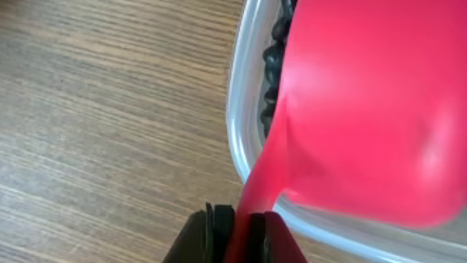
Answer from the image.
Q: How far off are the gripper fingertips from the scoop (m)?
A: 0.050 m
